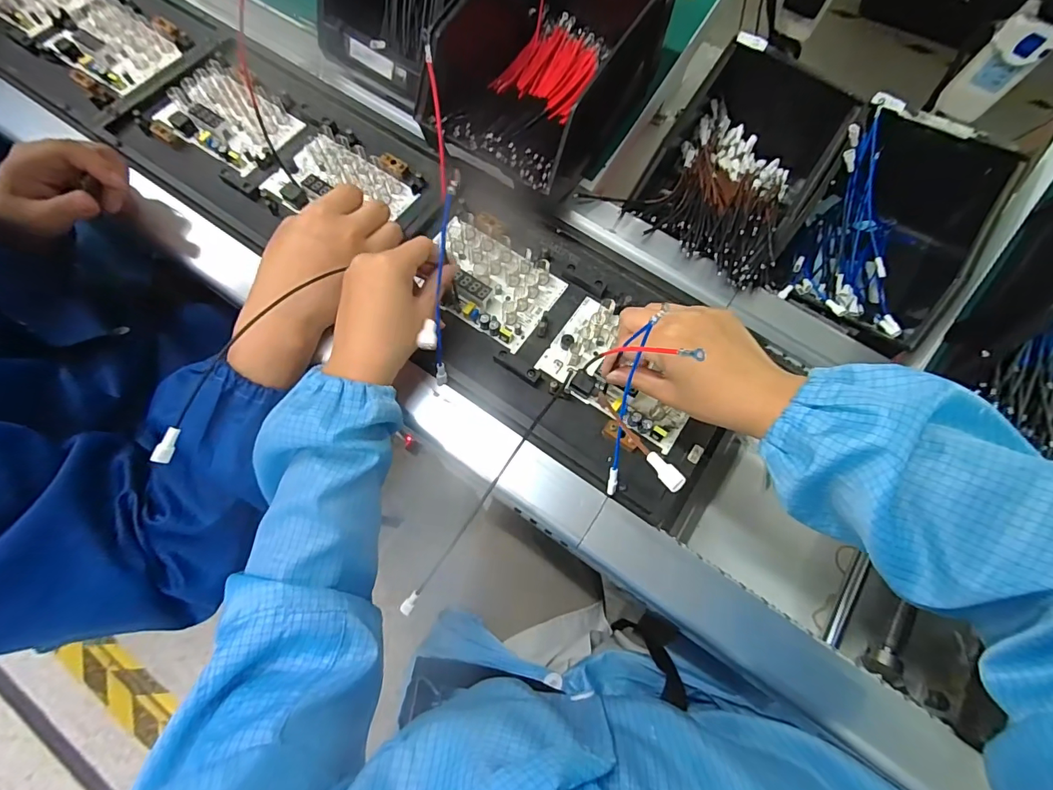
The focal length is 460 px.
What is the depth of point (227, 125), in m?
0.480
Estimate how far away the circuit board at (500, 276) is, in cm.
42.8
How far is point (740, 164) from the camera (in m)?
0.451
